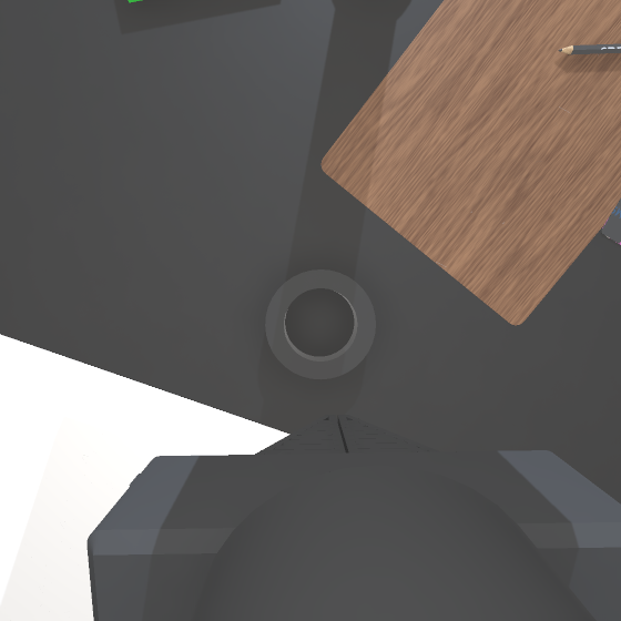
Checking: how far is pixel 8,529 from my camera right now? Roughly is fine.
Around 1.20 metres
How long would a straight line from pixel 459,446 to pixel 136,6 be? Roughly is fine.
Around 0.58 metres
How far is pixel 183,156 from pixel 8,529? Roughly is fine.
Around 1.48 metres
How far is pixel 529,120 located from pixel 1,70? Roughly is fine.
Around 0.55 metres
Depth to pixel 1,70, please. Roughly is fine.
Around 0.37 metres
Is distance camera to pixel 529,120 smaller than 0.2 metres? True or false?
False
